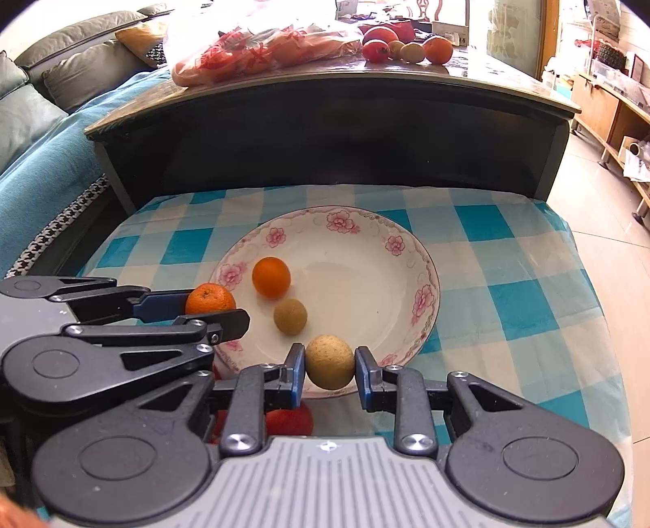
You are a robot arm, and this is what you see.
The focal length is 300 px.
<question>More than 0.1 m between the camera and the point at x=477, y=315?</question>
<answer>Yes.</answer>
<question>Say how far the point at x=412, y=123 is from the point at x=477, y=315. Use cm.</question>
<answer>20 cm.</answer>
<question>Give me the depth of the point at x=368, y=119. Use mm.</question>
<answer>282 mm.</answer>
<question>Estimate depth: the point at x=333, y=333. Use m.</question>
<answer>0.23 m.</answer>
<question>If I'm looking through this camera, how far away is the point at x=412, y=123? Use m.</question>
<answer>0.28 m.</answer>
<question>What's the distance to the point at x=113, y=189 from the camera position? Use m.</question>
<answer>0.39 m.</answer>
